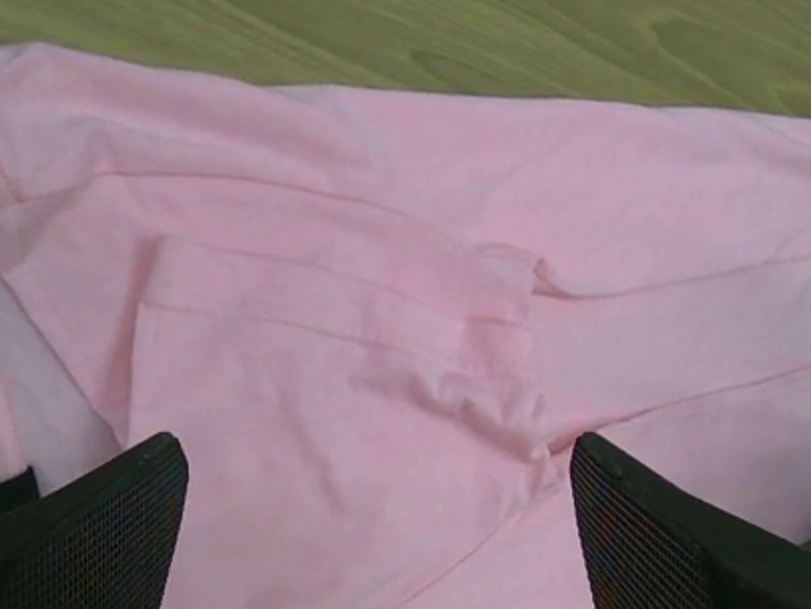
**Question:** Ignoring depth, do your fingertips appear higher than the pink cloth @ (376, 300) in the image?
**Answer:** no

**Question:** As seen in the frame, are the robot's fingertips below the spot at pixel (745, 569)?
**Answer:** no

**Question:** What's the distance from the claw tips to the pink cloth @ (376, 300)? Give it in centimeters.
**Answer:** 16.8 cm

